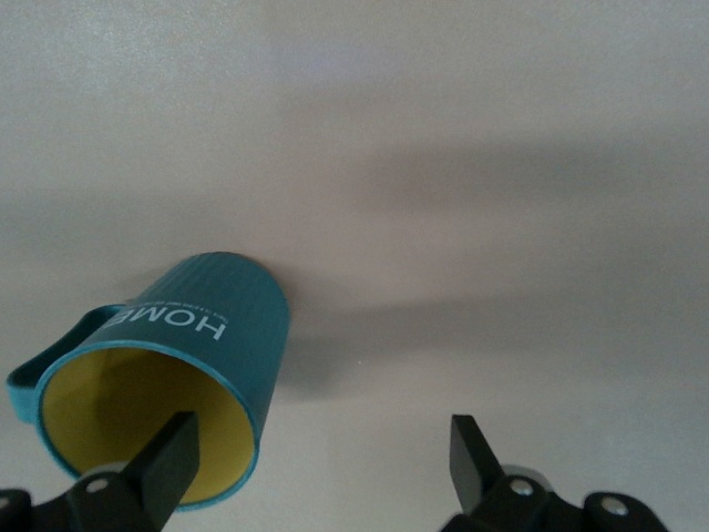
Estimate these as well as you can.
- Quick one: depth of the cup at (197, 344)? A rough figure will do. Use a full sentence.
- In camera coordinates, the cup has a depth of 16 cm.
- How should I move, left or right, to get my gripper in line with the cup? Use a full sentence.
- In this image, the cup sits on the gripper's left.
- How big a vertical shift, in the gripper's own frame, aims the gripper at the cup? A rough figure will do. Use a full sentence.
- For the arm to point straight at the cup, its up/down shift in the gripper's own frame is 3 cm up.
